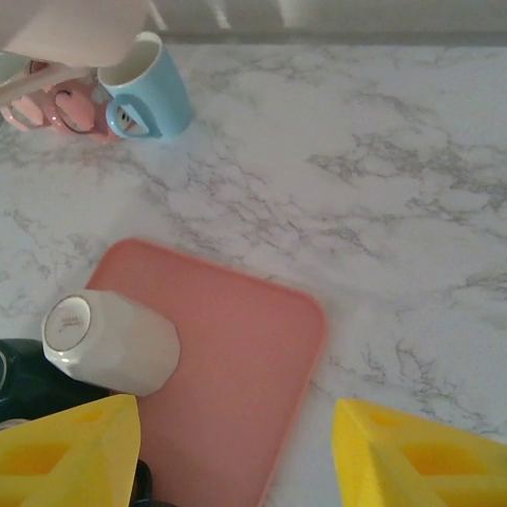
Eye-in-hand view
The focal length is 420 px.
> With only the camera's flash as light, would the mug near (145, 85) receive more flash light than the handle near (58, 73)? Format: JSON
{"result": "no"}
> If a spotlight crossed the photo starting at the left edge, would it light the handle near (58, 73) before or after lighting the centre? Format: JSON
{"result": "before"}
